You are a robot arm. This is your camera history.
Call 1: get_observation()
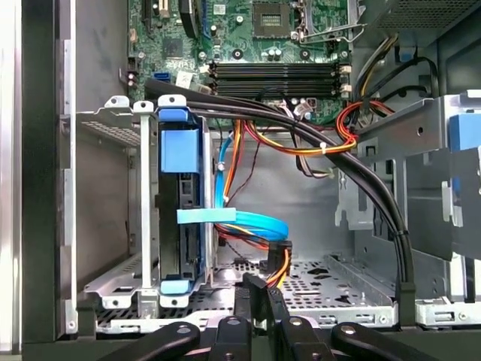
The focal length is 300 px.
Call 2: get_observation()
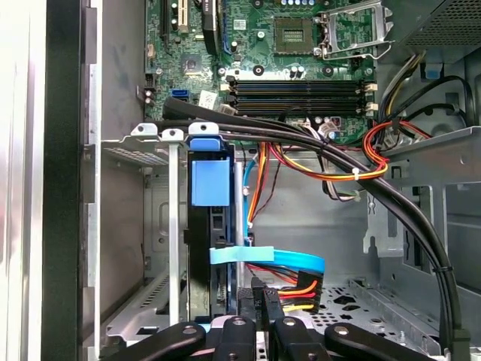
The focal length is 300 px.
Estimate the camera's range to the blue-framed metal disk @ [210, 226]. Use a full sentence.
The camera's distance to the blue-framed metal disk @ [210, 226] comes out to 17 cm.
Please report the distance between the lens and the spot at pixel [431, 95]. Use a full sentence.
The spot at pixel [431, 95] sits 33 cm from the camera.
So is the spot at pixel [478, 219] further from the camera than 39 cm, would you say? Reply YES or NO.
NO.
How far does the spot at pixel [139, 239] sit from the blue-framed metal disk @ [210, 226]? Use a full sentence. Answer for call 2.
The Euclidean distance from the blue-framed metal disk @ [210, 226] to the spot at pixel [139, 239] measures 16 cm.
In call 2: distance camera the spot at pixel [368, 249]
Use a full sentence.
The z-distance from the camera to the spot at pixel [368, 249] is 27 cm.
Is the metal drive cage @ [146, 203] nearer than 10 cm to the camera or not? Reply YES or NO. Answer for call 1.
NO.
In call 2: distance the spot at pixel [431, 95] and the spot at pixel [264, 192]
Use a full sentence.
Measured in 3D, the distance from the spot at pixel [431, 95] to the spot at pixel [264, 192] is 22 cm.
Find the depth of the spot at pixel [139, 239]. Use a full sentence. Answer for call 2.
The camera's distance to the spot at pixel [139, 239] comes out to 30 cm.
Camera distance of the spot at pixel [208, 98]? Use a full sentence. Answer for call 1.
The spot at pixel [208, 98] has a depth from the camera of 26 cm.
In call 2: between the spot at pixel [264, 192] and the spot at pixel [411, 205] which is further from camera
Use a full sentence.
Of the spot at pixel [264, 192] and the spot at pixel [411, 205], the one sitting further away is the spot at pixel [264, 192].
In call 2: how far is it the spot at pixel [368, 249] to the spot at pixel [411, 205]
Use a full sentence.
A straight line from the spot at pixel [368, 249] to the spot at pixel [411, 205] would be 7 cm long.
